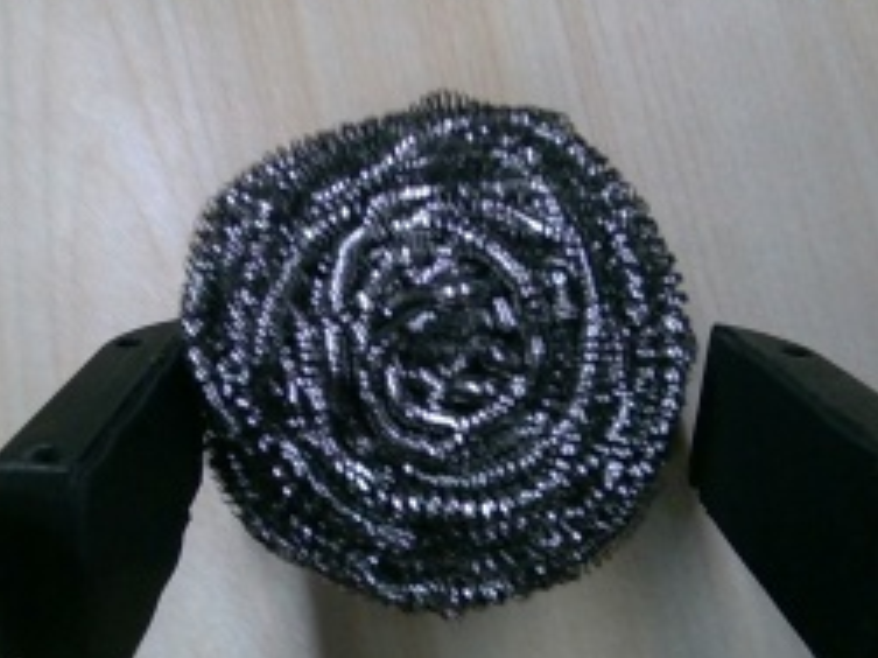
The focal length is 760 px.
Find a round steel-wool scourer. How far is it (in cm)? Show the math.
Location: (439, 337)
Endpoints: (367, 119), (513, 594)
Span in pixels = √((513 − 367)² + (594 − 119)²) = 497 px
Physical span ≈ 5.4 cm
Depth = focal length × physical span / span in pixels = 760 × 5.4 / 497 = 8.3 cm
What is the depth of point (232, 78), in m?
0.125
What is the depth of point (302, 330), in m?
0.081
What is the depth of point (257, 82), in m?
0.125
